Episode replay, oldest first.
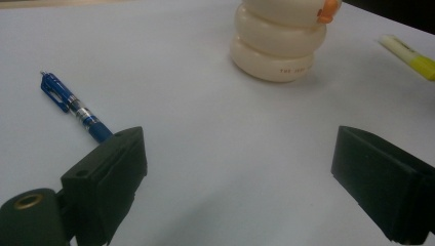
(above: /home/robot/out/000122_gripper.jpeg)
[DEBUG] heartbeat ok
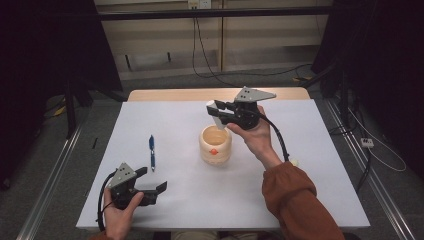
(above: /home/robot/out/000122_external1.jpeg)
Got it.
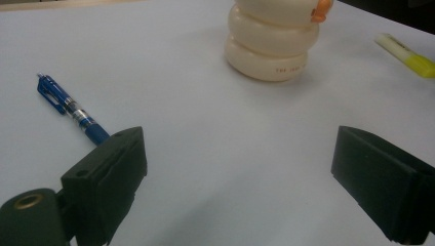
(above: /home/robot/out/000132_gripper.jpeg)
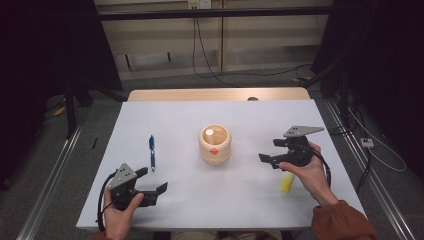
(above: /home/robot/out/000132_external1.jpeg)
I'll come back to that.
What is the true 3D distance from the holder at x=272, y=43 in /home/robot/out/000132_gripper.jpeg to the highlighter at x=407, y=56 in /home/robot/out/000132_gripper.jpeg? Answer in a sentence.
A straight line from the holder at x=272, y=43 in /home/robot/out/000132_gripper.jpeg to the highlighter at x=407, y=56 in /home/robot/out/000132_gripper.jpeg would be 10.5 in long.
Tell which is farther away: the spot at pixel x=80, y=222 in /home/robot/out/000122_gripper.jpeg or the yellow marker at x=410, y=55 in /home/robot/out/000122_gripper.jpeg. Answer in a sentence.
Between the spot at pixel x=80, y=222 in /home/robot/out/000122_gripper.jpeg and the yellow marker at x=410, y=55 in /home/robot/out/000122_gripper.jpeg, the object deeper in the scene is the yellow marker at x=410, y=55 in /home/robot/out/000122_gripper.jpeg.
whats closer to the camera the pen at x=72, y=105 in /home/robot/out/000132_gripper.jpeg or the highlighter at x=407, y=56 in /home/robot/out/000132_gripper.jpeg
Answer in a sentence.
Depth-wise, of the pen at x=72, y=105 in /home/robot/out/000132_gripper.jpeg and the highlighter at x=407, y=56 in /home/robot/out/000132_gripper.jpeg, the nearer is the pen.
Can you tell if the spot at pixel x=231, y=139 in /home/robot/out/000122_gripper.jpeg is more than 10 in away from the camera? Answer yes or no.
No.
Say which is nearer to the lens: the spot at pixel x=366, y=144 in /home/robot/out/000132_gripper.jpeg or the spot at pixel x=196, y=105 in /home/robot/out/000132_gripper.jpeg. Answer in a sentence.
When the spot at pixel x=366, y=144 in /home/robot/out/000132_gripper.jpeg and the spot at pixel x=196, y=105 in /home/robot/out/000132_gripper.jpeg are compared by distance to the camera, the closer is the spot at pixel x=366, y=144 in /home/robot/out/000132_gripper.jpeg.
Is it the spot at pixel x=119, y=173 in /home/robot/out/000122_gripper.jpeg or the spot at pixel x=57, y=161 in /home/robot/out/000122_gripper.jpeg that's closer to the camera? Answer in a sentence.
Of the spot at pixel x=119, y=173 in /home/robot/out/000122_gripper.jpeg and the spot at pixel x=57, y=161 in /home/robot/out/000122_gripper.jpeg, the shallower in depth is the spot at pixel x=119, y=173 in /home/robot/out/000122_gripper.jpeg.
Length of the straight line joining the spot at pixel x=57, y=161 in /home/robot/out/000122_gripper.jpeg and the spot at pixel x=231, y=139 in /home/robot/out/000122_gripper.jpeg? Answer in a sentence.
The distance from the spot at pixel x=57, y=161 in /home/robot/out/000122_gripper.jpeg to the spot at pixel x=231, y=139 in /home/robot/out/000122_gripper.jpeg is 5.1 in.
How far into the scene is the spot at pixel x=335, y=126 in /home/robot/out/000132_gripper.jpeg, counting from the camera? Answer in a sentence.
The spot at pixel x=335, y=126 in /home/robot/out/000132_gripper.jpeg lies at roughly 8.6 in from the camera.
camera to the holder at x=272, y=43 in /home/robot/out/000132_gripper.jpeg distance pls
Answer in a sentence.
The z-distance from the camera to the holder at x=272, y=43 in /home/robot/out/000132_gripper.jpeg is 8.7 in.
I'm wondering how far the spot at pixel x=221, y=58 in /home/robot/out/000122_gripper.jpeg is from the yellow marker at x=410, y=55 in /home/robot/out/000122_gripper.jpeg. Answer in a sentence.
The spot at pixel x=221, y=58 in /home/robot/out/000122_gripper.jpeg lies at a distance from the yellow marker at x=410, y=55 in /home/robot/out/000122_gripper.jpeg of about 11.8 in.
